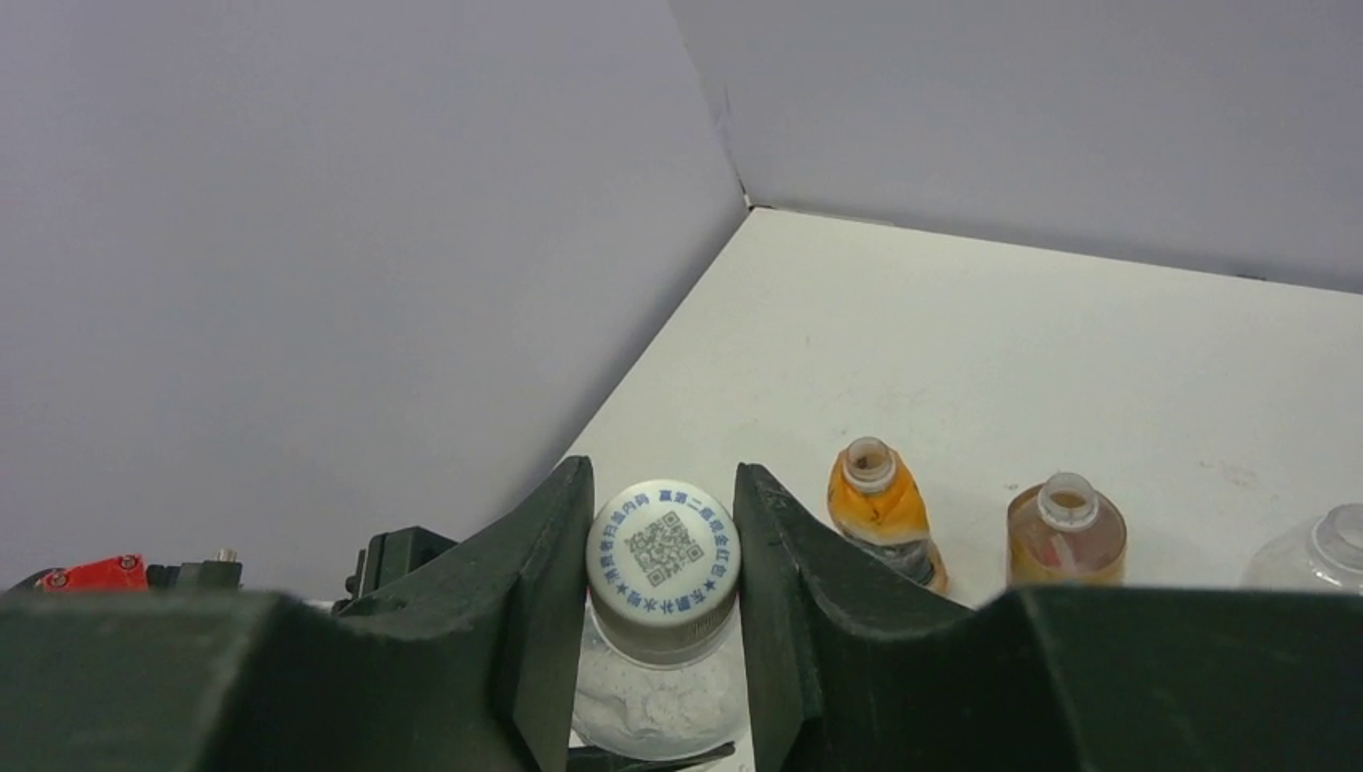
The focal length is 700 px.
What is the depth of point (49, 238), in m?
0.428
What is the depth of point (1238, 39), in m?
0.494
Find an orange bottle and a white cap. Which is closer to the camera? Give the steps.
Orange bottle: at (878, 510), depth ≈ 42.4 cm
White cap: at (664, 554), depth ≈ 12.7 cm
Depths: 12.7 < 42.4
Closer to the camera: white cap
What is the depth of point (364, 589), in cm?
21.7
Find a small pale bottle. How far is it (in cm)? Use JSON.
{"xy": [1066, 526], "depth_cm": 39.3}
